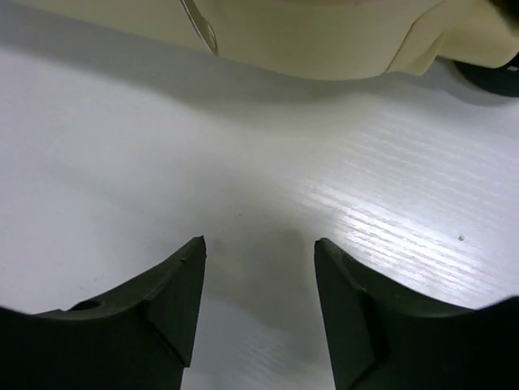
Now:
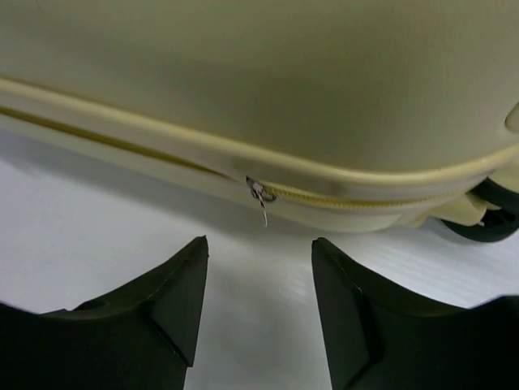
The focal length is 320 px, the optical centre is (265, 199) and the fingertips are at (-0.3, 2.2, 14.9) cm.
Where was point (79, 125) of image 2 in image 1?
out of view
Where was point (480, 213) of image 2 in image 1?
[515, 42]
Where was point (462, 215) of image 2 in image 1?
[486, 49]
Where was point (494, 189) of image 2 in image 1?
out of view
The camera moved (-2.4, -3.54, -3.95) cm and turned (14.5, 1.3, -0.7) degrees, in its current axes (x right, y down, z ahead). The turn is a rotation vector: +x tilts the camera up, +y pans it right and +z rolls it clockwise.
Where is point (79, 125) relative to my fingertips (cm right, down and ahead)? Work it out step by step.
Same point in image 1: out of view, so can't triangulate
Depth ≈ 13.9 cm
Right of the camera = (x − centre x) × depth / focal length = (79 − 265) × 13.9 / 320 = -8.1 cm
Down from the camera = (y − centre y) × depth / focal length = (125 − 199) × 13.9 / 320 = -3.2 cm
Offset = (right, down, depth) − fingertips = (-8.1, -3.2, 13.9) − (-0.3, 2.2, 14.9) = (-7.8, -5.4, -1.0) cm
Between the fingers? no
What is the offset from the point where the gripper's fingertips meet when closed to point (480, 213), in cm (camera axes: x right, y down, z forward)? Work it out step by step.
Same point in image 1: (515, 42)
Lens distortion: small
Without the rotation = (515, 42) rotated by (-14.5, -1.3, 0.7) degrees = (485, 137)
Disparity in y = 137 − 213 = -76 px
Pixels from centre = 137 − 199 = -62 px
Depth = (focal length × move down − pixels from centre × move ahead) / disparity = (320 × (-3.54) − (-62) × (-3.95)) / (-76) = (-1132.8 − 244.9) / (-76) = -1377.7 / (-76) = 18.1 cm
Right of the camera ≈ 12.3 cm
Down from the camera ≈ 0.8 cm
Offset = (right, down, depth) − fingertips = (12.3, 0.8, 18.1) − (-0.3, 2.2, 14.9) = (12.6, -1.4, 3.2) cm
Between the fingers? no
